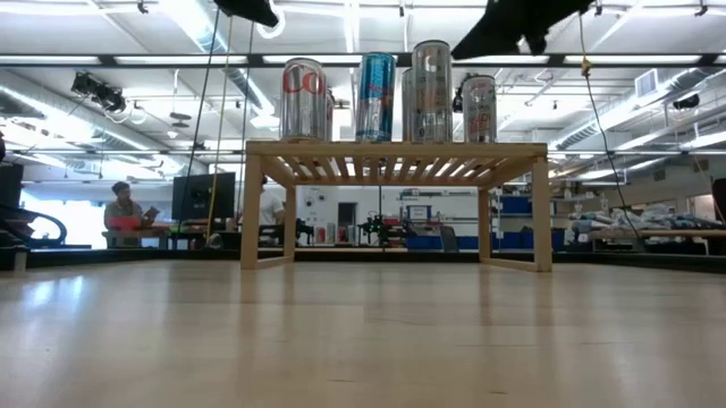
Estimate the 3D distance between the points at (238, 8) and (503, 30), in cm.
29.5
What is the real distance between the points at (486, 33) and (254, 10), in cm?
26.5
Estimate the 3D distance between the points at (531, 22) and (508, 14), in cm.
12.1
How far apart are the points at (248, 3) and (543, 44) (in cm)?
35.6
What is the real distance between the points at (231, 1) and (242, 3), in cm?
1.3
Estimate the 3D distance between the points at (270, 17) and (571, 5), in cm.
32.0
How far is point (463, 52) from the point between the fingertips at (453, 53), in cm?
1.8
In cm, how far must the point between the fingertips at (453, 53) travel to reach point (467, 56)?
1.9
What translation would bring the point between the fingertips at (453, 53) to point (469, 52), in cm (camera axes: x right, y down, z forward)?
1.4, 0.7, -2.0
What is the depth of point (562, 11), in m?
0.386
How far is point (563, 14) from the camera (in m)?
0.389
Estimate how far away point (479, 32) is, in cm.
43.0
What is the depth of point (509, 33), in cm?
40.7
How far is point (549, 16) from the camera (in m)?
0.390
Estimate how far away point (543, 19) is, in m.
0.385
